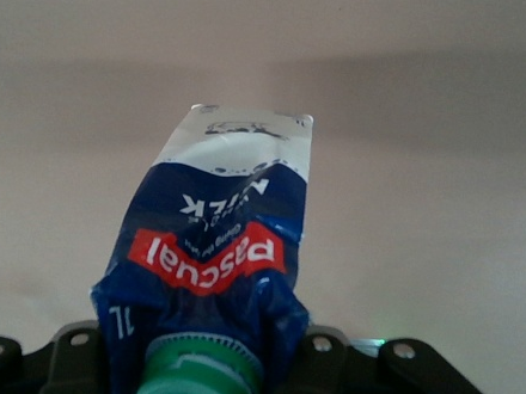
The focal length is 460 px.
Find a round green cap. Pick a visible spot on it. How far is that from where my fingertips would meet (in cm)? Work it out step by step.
Where the fingertips would meet: at (207, 303), depth ≈ 16.4 cm
Round green cap: at (197, 385), depth ≈ 9.5 cm
Ahead = object depth - fingertip depth = 9.5 - 16.4 = -6.9 cm
Right of the fingertips ≈ 0.2 cm
Down from the fingertips ≈ -0.8 cm
Distance = sqrt(ahead^2 + right^2 + down^2) = sqrt((-6.9)^2 + 0.2^2 + (-0.8)^2) = 6.9 cm
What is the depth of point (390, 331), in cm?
61.7
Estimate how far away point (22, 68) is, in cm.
45.0
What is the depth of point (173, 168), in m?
0.154
